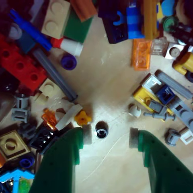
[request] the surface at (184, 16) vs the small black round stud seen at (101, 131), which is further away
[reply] The small black round stud seen at (101, 131)
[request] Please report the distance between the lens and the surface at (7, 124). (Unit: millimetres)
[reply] 143 millimetres
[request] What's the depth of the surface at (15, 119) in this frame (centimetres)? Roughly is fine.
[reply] 14 centimetres
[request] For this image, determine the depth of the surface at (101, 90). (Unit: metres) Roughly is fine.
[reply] 0.14 metres
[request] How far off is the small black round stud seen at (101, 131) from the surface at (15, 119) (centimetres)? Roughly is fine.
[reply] 8 centimetres
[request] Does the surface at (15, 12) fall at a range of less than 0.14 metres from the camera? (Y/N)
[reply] Y
